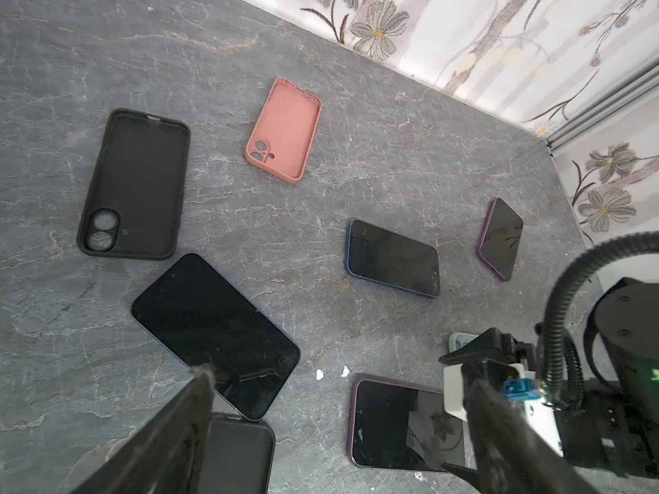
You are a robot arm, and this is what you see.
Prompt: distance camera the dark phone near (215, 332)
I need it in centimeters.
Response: Estimated at 27.3 centimeters.

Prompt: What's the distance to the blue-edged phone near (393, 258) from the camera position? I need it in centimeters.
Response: Close to 39.6 centimeters.

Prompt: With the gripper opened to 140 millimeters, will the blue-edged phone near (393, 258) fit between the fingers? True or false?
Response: True.

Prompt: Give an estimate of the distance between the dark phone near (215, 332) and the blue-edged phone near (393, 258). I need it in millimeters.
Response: 226 millimeters

